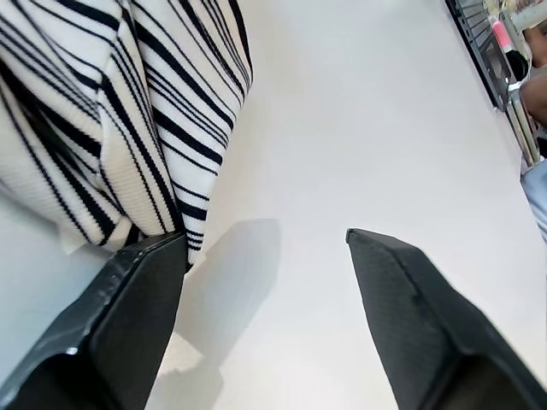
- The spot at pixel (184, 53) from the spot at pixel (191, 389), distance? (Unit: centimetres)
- Roughly 12.5 centimeters.
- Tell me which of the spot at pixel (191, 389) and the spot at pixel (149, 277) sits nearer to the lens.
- The spot at pixel (149, 277), by the look of it.
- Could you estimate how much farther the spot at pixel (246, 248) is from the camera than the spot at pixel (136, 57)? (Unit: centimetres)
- Something like 4.4 centimeters.
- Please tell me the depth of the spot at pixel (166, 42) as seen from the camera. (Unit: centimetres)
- Around 8.9 centimeters.
